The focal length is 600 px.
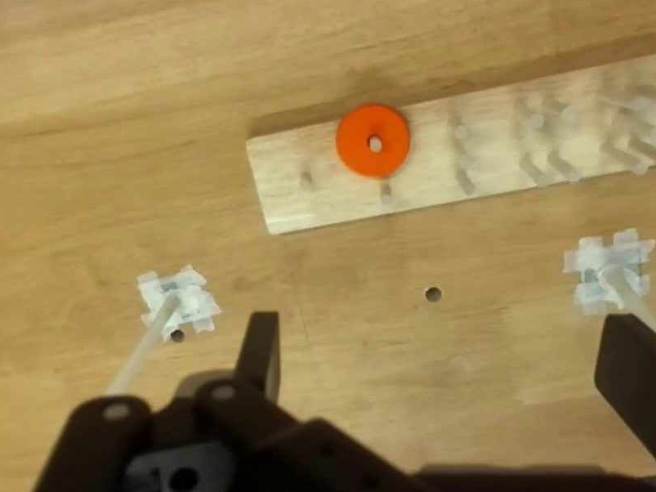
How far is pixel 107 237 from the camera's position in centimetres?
35.4

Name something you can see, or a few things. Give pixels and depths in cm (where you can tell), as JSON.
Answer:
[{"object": "table", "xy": [5, 206], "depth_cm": 35.2}, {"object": "wooden board", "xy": [425, 157], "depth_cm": 31.7}, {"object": "orange ring", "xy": [355, 141]}]

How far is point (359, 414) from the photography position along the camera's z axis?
38.6 centimetres

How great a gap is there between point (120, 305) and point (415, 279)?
18.1 cm

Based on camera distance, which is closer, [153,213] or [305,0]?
[305,0]

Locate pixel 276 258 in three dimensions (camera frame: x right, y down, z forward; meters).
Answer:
(-0.030, 0.008, 0.353)

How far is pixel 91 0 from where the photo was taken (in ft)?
1.02

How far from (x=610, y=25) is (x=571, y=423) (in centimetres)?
23.6

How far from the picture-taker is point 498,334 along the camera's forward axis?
1.181 feet

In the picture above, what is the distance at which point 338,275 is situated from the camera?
35.4cm

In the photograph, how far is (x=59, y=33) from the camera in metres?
0.32

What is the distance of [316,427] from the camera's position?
3.75 inches

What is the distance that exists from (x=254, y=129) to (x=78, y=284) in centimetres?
14.7

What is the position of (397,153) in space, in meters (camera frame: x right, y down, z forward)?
(0.036, -0.048, 0.311)

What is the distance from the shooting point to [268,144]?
0.32m

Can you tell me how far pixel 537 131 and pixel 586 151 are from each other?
30 mm

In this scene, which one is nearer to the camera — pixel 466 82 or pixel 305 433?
pixel 305 433
